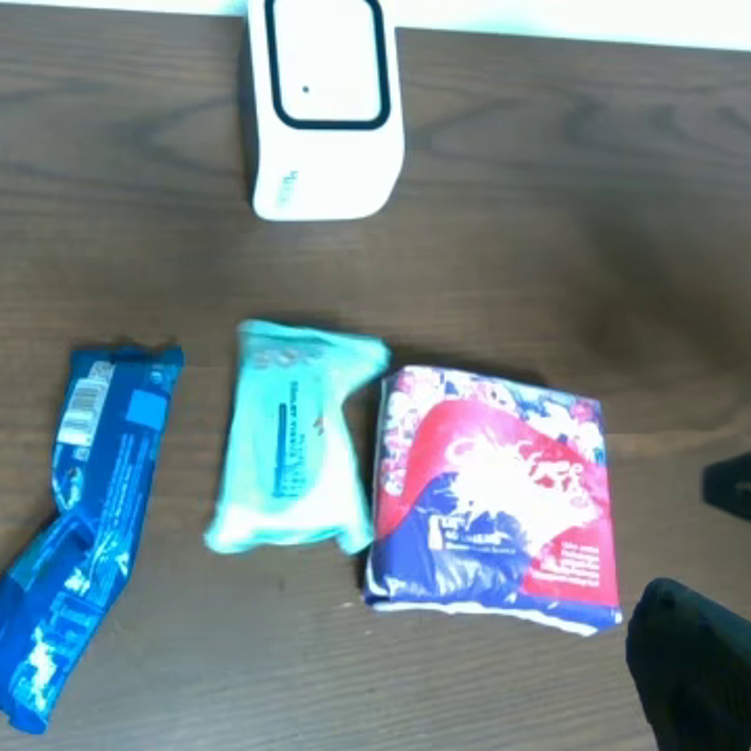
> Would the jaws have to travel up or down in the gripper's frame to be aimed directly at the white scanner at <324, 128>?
up
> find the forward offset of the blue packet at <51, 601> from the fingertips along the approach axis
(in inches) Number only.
6.2
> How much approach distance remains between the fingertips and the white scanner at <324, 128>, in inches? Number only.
13.3
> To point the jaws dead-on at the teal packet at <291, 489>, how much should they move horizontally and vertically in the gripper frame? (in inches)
left: 0.3, then down: 5.1
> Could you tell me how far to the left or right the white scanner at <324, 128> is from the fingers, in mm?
right: 11
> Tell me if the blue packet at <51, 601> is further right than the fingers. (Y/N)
N
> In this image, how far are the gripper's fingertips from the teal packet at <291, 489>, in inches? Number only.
9.8
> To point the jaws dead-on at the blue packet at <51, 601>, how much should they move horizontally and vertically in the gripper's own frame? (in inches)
left: 4.5, then down: 6.0
